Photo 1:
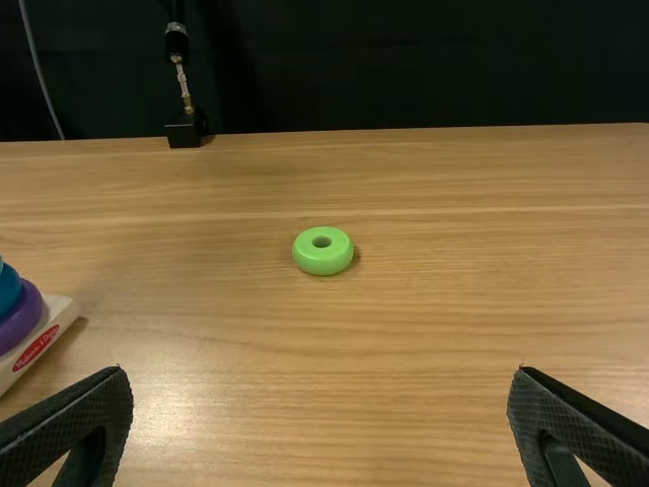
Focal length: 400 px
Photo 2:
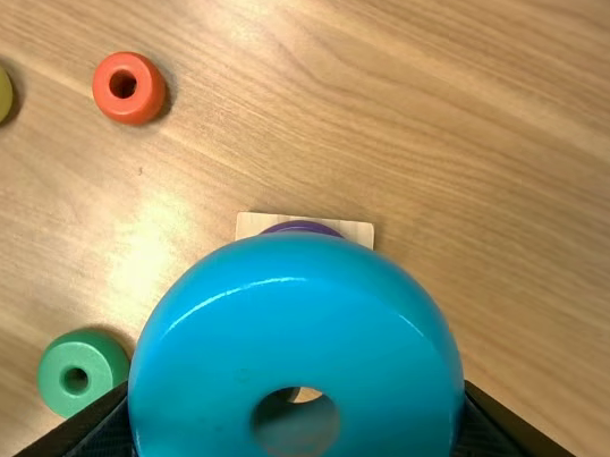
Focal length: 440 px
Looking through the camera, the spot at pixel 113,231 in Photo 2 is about 0.288 metres away.
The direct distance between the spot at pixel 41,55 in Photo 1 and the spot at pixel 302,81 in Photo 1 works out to 0.477 metres.
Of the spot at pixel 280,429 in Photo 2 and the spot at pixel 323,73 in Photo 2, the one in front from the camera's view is the spot at pixel 280,429 in Photo 2.
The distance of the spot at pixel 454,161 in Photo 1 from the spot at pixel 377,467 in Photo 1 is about 0.395 metres.
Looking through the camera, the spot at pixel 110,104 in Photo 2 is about 0.267 metres away.
